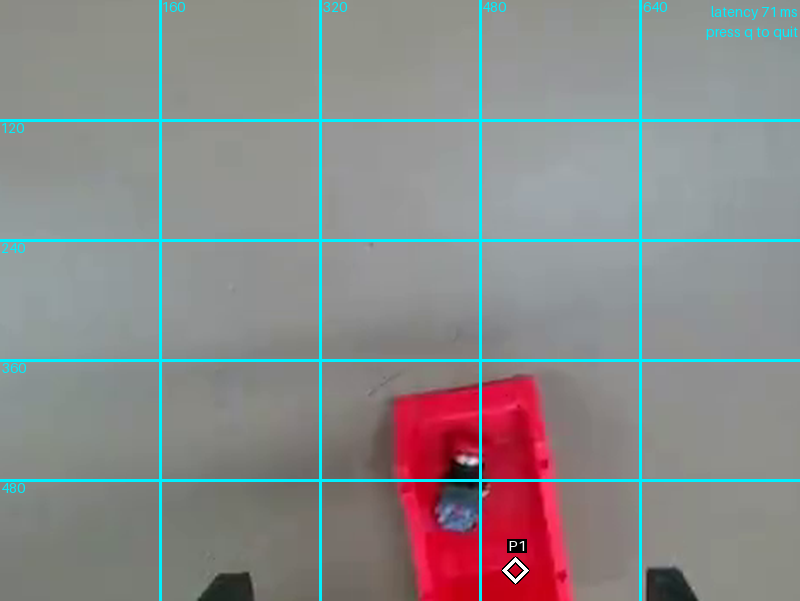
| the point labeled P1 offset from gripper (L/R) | Right: 0.026 m |
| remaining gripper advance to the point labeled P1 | 0.387 m |
